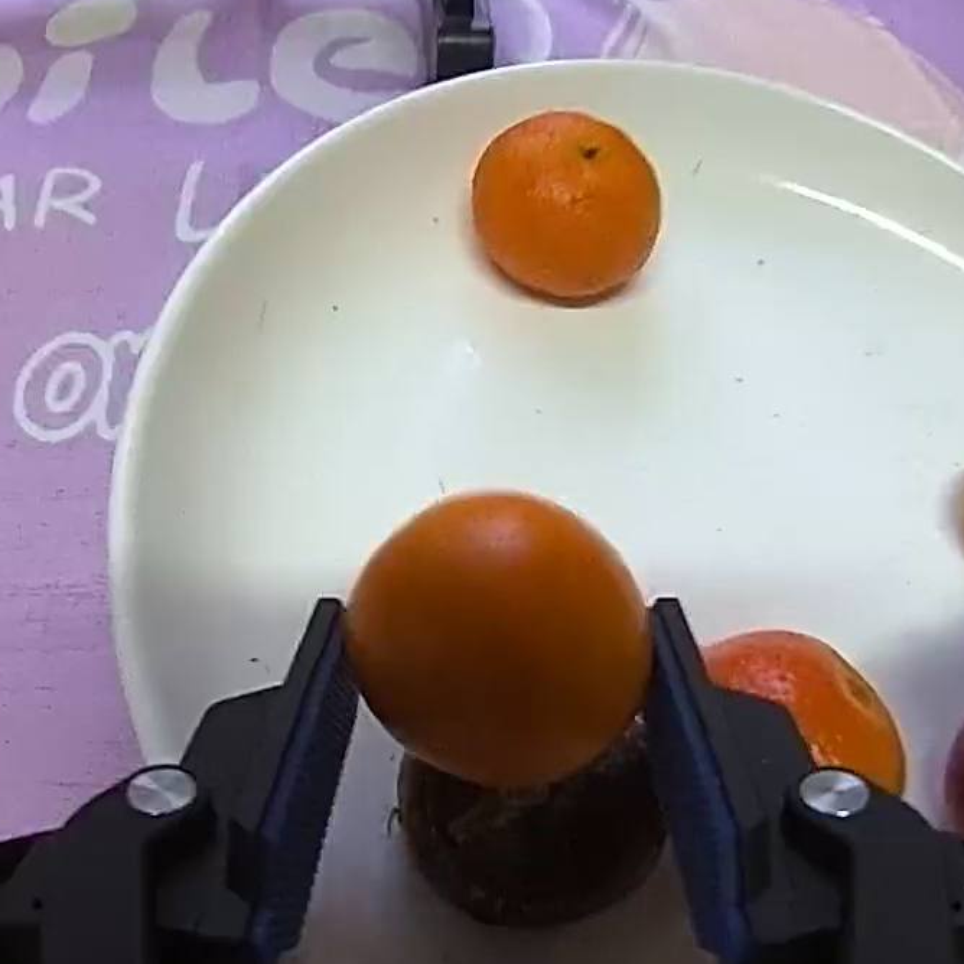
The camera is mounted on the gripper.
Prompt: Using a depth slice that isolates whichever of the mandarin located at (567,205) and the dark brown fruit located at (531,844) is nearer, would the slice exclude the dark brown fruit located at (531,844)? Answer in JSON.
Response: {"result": "no"}

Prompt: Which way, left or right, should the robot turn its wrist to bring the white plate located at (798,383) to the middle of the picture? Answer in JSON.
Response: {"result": "right"}

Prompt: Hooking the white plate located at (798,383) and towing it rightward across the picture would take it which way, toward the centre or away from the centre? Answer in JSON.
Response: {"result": "away from the centre"}

